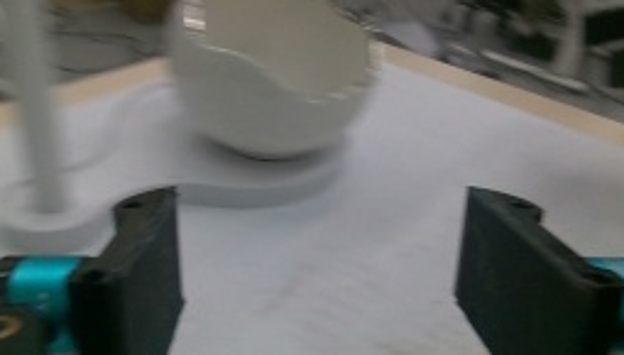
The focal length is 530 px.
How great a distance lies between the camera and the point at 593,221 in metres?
0.378

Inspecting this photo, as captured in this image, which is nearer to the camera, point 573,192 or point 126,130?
point 126,130

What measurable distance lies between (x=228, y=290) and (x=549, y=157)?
313 mm

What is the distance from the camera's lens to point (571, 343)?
0.245 ft

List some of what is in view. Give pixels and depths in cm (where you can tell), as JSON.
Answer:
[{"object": "bowl", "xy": [270, 64]}, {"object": "white post", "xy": [33, 77], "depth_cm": 23.8}]

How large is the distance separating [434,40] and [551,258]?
85.34 inches

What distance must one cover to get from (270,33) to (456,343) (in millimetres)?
243

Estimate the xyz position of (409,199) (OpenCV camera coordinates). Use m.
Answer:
(0.065, 0.016, 0.366)

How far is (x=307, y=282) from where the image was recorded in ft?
0.914

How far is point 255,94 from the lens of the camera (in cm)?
29.6

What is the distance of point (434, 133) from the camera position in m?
0.463

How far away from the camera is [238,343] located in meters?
0.237

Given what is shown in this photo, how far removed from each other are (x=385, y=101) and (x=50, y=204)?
1.060 ft

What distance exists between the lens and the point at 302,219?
1.075 feet

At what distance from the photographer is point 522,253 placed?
0.088 metres

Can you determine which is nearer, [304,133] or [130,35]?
[304,133]

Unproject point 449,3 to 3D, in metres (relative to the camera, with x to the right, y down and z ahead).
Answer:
(0.869, -1.107, 3.582)

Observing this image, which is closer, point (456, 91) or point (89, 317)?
point (89, 317)
